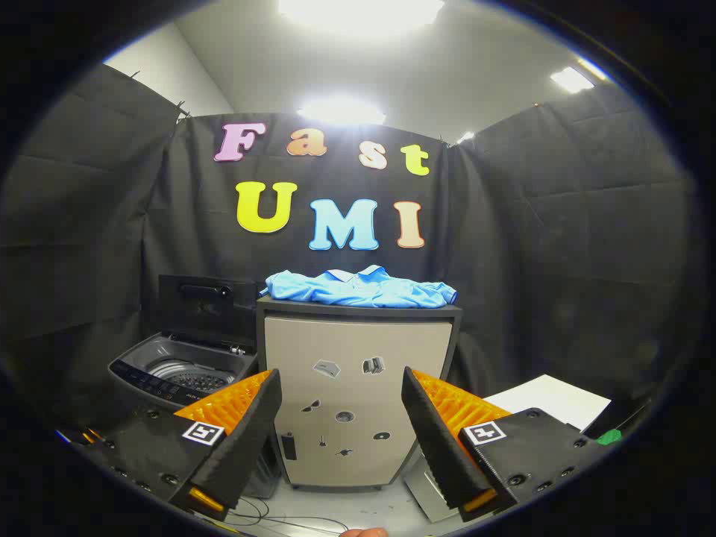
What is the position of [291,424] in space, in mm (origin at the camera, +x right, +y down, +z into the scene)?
(-145, 402, 428)

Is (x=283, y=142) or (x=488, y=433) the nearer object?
(x=488, y=433)

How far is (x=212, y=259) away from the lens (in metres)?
1.06

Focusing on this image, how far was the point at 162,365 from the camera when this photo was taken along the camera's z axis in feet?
1.72

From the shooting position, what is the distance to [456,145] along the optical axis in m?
1.31

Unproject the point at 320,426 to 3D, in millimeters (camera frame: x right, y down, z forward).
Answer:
(-81, 405, 435)

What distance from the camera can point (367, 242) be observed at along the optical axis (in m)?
1.24

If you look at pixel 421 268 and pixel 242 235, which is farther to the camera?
pixel 421 268

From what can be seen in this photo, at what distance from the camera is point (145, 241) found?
0.85m

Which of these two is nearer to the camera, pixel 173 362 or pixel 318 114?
pixel 173 362

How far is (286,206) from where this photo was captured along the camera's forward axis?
1193 millimetres

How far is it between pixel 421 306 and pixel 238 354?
513 mm

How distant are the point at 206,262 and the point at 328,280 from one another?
2.593 ft

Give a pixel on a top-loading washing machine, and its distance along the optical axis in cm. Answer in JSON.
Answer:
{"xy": [184, 369], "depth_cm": 56.5}

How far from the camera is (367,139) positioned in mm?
1301

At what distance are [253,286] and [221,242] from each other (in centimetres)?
65.1

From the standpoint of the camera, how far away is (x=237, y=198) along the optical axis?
112.1 cm

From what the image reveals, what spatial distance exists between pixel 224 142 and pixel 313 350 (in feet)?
4.51
